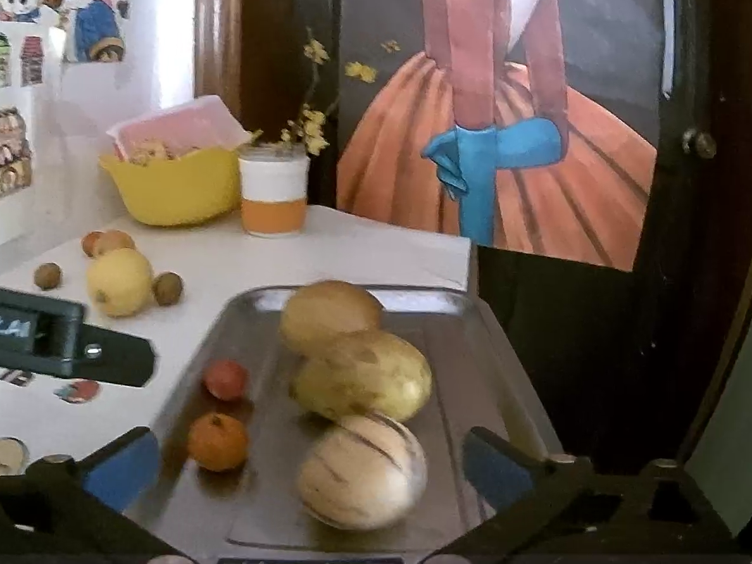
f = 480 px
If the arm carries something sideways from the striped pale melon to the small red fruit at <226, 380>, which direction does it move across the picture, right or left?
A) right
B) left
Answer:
B)
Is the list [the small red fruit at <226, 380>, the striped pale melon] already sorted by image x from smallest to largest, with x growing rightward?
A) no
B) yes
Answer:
B)
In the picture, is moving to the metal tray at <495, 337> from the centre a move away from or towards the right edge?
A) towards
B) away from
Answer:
A)
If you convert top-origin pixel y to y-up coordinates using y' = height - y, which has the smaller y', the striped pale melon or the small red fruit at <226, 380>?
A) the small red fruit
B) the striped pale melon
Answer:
B)
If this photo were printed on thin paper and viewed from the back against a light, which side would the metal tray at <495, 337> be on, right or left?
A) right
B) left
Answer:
B)
